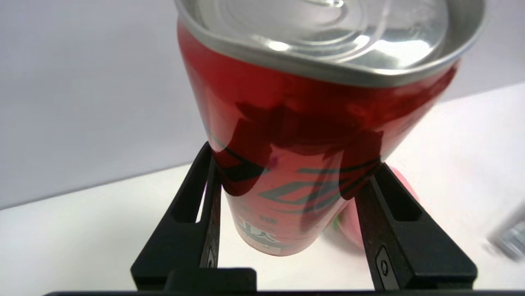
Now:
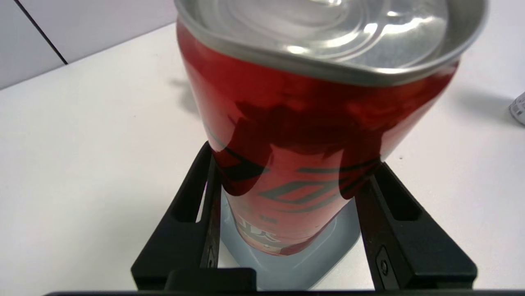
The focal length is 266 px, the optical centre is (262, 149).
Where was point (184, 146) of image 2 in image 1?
[309, 261]
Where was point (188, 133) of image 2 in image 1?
[313, 248]
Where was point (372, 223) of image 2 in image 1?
on the gripper
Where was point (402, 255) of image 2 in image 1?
on the gripper
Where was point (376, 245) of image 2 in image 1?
on the gripper
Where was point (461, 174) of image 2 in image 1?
out of view
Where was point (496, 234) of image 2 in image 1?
out of view
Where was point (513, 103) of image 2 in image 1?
out of view
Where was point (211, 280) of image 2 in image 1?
on the gripper
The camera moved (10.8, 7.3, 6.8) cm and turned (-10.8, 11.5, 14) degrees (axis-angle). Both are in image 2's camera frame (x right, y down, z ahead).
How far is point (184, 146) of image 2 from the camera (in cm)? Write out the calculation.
Same point in image 1: (309, 261)
Lens distortion: small
Without the rotation = (309, 261) rotated by (10.8, -11.5, -14) degrees = (272, 197)
Shift in x = 272 - 184 = 88 px
Pixels from centre = 272 - 262 = 10 px
Depth = (focal length * move right - pixels from centre * move ahead) / shift = (266 * 10.8 - 10 * 6.8) / 88 = (2872.8 - 68) / 88 = 2804.8 / 88 = 31.9 cm
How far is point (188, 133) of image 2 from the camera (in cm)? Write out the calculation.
Same point in image 1: (313, 248)
Lens distortion: small
Without the rotation = (313, 248) rotated by (10.8, -11.5, -14) degrees = (273, 185)
Shift in x = 273 - 188 = 85 px
Pixels from centre = 273 - 262 = 11 px
Depth = (focal length * move right - pixels from centre * move ahead) / shift = (266 * 10.8 - 11 * 6.8) / 85 = (2872.8 - 74.8) / 85 = 2798 / 85 = 32.9 cm
